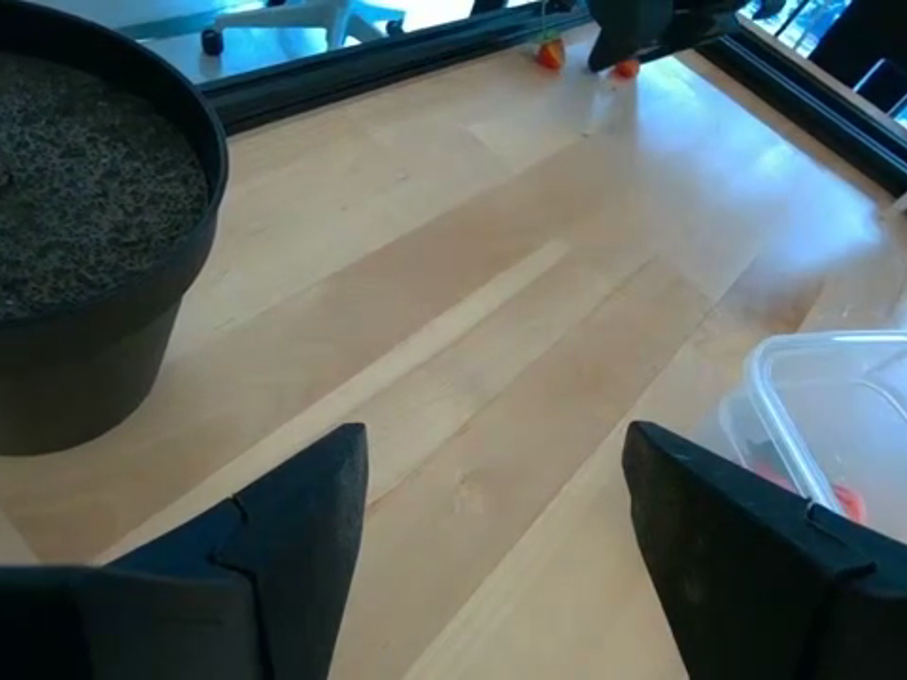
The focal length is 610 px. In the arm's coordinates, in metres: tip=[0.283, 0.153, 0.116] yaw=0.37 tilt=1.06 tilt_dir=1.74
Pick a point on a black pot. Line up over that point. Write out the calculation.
Black pot: at (17, 388)
Where the gripper would land: (327, 633)
Gap right in the image ≈ -0.097 m
Gap up in the image ≈ 0.034 m
Image right, in the arm's axes = (cos(yaw), sin(yaw)) = (cos(0.37), sin(0.37)) = (0.932, 0.362)
Image up, in the arm's axes = (-sin(yaw), cos(yaw)) = (-0.362, 0.932)
Move = gap right * image right + gap up * image up = -0.097 * (0.932, 0.362) + 0.034 * (-0.362, 0.932) = (-0.103, -0.003) m
Goal = tip + move = (0.283, 0.153) + (-0.103, -0.003) = (0.180, 0.150) m
Distance to move = sqrt((-0.103)^2 + (-0.003)^2) = 0.103 m
Lined up already (within 0.02 m)? 0.103 >= 0.02, so no
